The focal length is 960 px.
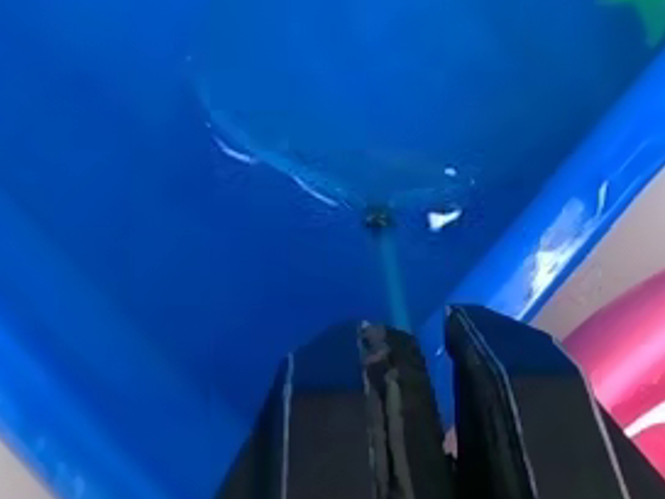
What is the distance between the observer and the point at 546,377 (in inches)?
2.92

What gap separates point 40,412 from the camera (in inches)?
4.87

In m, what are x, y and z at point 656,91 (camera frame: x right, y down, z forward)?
(0.041, -0.020, 0.118)

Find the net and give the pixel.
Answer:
(331,84)

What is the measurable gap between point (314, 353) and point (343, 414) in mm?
10

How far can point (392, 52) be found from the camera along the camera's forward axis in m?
0.185

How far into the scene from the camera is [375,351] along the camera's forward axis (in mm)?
81

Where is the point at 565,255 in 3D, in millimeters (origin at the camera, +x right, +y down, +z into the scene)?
(30, 1, 120)

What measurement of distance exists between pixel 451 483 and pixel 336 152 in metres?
0.115

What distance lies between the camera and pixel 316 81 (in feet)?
0.603

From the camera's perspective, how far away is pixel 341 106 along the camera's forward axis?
18.1 cm

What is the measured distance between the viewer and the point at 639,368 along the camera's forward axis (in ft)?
0.357

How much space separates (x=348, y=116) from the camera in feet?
0.592

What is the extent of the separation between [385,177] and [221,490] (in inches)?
4.49
